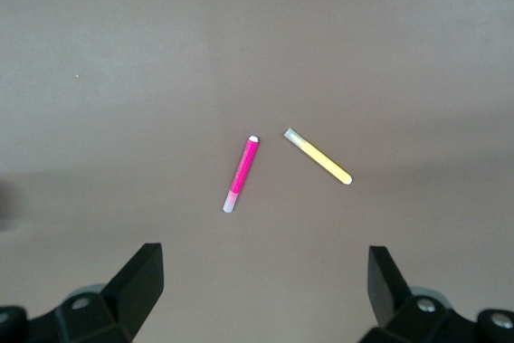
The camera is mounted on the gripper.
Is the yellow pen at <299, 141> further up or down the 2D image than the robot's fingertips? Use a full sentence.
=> The yellow pen at <299, 141> is further up in the 2D image.
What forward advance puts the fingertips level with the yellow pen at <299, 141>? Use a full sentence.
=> Along where the gripper points, the separation between its tips and the yellow pen at <299, 141> is 0.399 m.
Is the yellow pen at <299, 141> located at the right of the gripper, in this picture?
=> yep
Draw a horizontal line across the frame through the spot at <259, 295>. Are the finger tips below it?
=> Nope.
